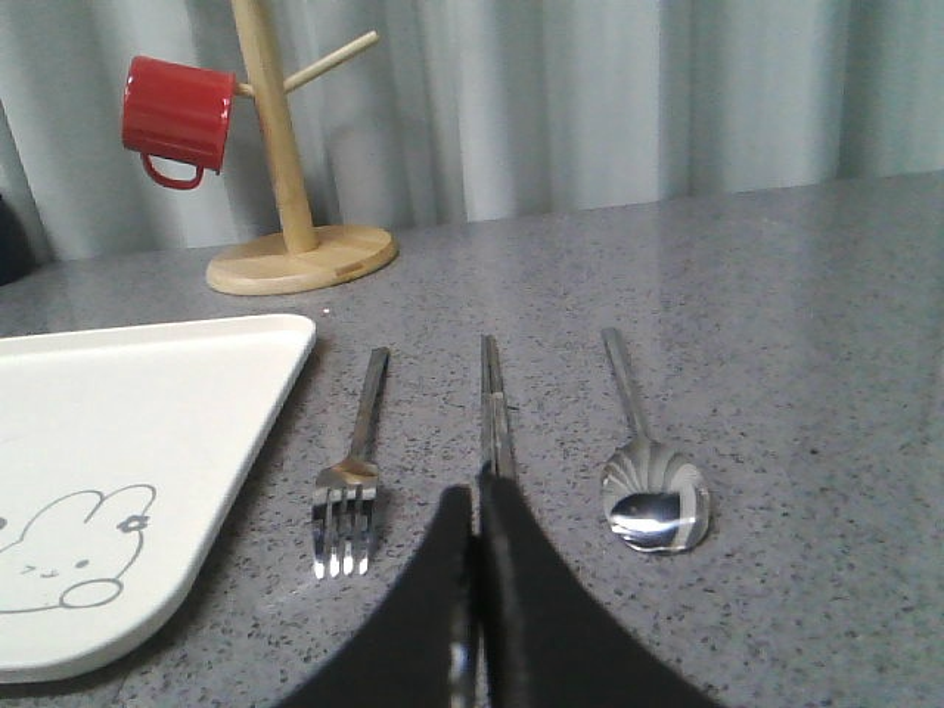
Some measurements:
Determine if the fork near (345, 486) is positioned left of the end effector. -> Yes.
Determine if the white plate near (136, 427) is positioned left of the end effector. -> Yes.
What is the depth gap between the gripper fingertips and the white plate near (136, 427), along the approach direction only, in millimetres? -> 219 millimetres.
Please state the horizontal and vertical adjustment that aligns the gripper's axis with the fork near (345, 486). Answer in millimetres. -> Left by 48 millimetres / down by 74 millimetres.
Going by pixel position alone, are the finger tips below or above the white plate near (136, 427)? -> Below.
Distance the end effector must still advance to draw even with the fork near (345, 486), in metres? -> 0.132 metres.
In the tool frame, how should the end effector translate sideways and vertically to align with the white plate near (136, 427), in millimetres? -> Left by 166 millimetres / down by 95 millimetres.
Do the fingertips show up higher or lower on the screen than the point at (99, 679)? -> Higher.
